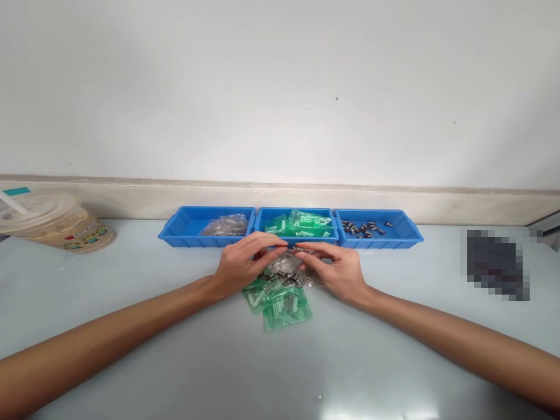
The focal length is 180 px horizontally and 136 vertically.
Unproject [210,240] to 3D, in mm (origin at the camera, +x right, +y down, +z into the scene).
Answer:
(-115, 68, 326)

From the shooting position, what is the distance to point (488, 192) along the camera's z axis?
31.7 cm

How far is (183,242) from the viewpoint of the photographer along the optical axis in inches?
13.33

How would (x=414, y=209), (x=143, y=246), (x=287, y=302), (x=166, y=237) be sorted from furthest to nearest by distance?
(x=143, y=246) → (x=414, y=209) → (x=166, y=237) → (x=287, y=302)

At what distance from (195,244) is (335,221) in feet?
0.852

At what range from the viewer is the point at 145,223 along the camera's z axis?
0.425 meters

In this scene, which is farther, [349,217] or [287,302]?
[349,217]

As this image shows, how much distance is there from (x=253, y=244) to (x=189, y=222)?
0.209m

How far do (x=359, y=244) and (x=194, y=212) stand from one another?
33.3cm

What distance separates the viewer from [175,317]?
247mm

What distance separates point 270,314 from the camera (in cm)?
25.9

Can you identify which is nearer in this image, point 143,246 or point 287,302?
point 287,302

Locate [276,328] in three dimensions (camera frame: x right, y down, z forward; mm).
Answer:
(-3, 205, 245)

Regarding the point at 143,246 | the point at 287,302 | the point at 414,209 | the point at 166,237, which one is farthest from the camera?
the point at 143,246

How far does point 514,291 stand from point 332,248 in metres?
0.314

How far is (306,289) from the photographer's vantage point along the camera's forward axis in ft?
0.938

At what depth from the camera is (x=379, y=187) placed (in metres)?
0.328

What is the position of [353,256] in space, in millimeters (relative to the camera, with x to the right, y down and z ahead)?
(101, 84, 240)

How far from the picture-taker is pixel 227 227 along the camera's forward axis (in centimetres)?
35.0

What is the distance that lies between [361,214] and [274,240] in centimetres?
22.2

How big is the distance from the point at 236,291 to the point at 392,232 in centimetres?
33.0

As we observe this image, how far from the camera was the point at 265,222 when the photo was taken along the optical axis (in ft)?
1.296
